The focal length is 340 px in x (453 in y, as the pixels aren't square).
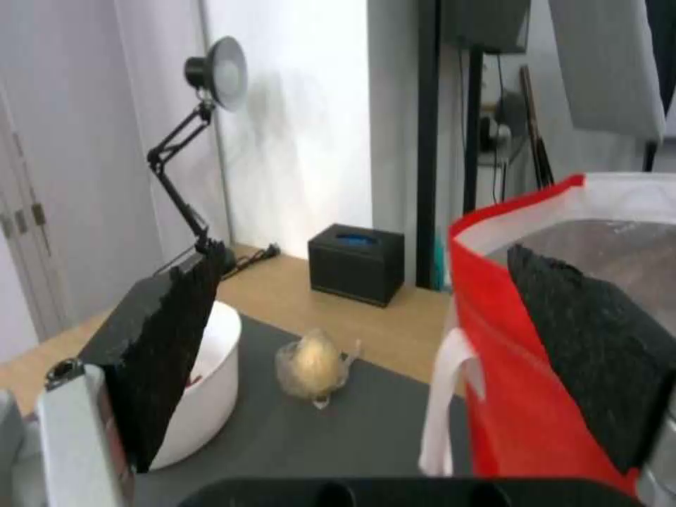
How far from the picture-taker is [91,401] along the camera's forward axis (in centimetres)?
6.5

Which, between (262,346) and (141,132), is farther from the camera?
(141,132)

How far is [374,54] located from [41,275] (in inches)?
40.23

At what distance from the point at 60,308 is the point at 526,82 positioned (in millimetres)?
2901

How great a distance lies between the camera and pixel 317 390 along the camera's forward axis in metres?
0.54

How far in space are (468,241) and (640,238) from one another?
15.3 centimetres

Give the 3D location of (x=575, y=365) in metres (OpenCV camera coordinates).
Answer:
(0.064, 0.023, 0.092)

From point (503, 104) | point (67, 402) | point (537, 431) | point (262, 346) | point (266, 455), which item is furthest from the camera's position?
point (503, 104)

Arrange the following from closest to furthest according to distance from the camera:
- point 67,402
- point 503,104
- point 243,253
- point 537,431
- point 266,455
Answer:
point 67,402 < point 537,431 < point 266,455 < point 243,253 < point 503,104

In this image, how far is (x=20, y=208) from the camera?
0.92m

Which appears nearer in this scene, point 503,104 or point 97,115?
point 97,115

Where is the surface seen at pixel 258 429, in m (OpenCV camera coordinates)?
(-0.120, 0.199, 0.515)

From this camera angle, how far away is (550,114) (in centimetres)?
265.3

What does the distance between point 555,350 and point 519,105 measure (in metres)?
2.81

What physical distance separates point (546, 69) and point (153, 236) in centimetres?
279.5

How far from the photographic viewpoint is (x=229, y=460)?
476 mm

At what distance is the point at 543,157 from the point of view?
2.54m

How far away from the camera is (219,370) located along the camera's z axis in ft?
1.53

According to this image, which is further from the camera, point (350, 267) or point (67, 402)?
point (350, 267)

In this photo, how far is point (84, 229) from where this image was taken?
1.07 metres

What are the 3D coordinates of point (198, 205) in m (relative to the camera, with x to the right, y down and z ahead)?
(-0.473, -0.118, 1.164)

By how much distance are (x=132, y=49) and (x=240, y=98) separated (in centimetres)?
59.4

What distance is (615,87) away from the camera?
1.40 m
